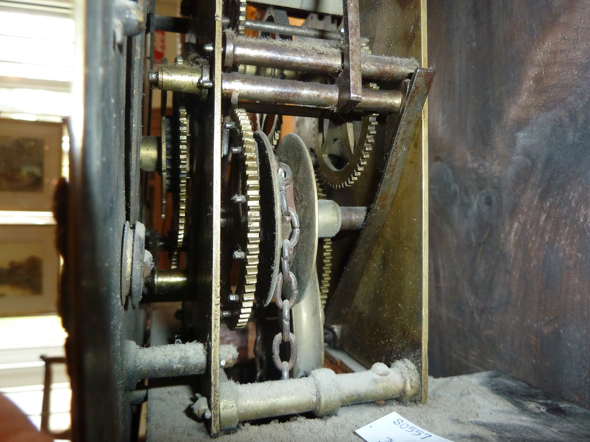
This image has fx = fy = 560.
Q: How long is the toothed gear at pixel 247,220 in actual size?
A: 0.063 metres
Q: How wide is the steel rod at pixel 317,393 where the fingers would close on it?
A: 0.014 metres
Q: Report the point-to-point distance between the steel rod at pixel 317,393 and the toothed gear at pixel 247,220.
A: 0.056 metres
Q: I need to know which is larger in reality, the steel rod at pixel 317,393 or the metal bracket at pixel 384,195.
A: the metal bracket
Q: Which one is more in the foreground, the metal bracket at pixel 384,195 or the toothed gear at pixel 247,220?
A: the toothed gear
